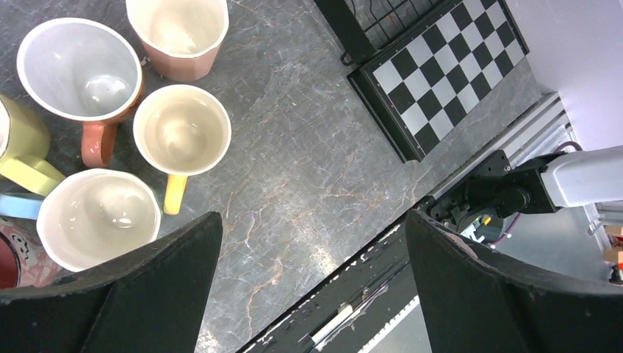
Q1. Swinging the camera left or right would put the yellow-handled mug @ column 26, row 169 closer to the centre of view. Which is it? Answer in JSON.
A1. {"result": "left"}

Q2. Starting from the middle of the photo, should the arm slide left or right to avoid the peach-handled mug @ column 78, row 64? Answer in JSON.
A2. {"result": "right"}

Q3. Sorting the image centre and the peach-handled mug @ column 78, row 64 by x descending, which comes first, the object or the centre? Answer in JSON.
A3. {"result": "the centre"}

